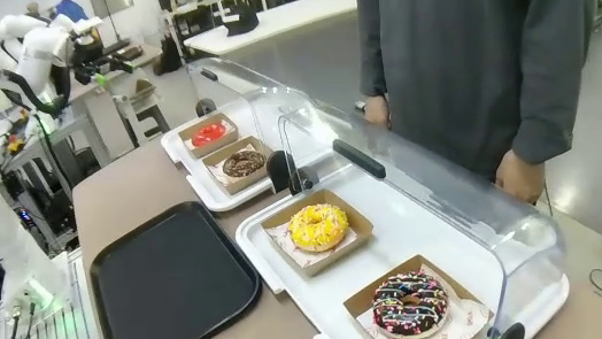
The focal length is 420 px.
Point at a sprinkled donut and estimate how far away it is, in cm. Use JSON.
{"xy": [411, 301], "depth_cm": 49.8}
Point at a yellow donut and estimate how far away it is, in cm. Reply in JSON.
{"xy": [317, 229], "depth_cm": 62.3}
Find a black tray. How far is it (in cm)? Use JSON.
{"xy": [174, 283], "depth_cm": 64.1}
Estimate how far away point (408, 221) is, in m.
0.664
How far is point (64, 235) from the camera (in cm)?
205.7
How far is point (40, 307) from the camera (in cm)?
79.0
